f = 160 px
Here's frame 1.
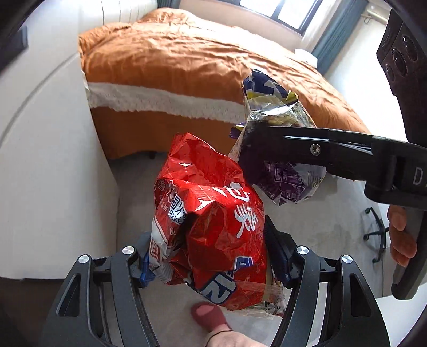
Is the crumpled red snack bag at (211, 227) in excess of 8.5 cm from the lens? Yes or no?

No.

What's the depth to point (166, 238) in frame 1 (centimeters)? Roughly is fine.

7 cm.

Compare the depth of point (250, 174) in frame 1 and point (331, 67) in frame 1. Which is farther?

Point (331, 67) in frame 1.

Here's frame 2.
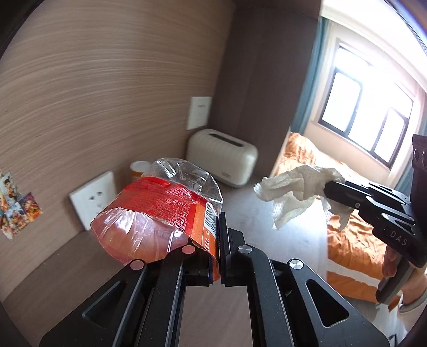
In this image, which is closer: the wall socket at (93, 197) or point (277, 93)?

The wall socket at (93, 197).

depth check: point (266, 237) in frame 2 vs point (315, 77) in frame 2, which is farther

Point (315, 77) in frame 2.

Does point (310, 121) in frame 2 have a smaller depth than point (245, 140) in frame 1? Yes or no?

No.

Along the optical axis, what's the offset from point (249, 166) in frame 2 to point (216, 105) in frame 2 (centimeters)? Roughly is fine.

6 cm.

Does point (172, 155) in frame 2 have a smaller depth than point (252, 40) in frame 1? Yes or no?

Yes.

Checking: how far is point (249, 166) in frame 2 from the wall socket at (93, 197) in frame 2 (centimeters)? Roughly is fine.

33 cm.

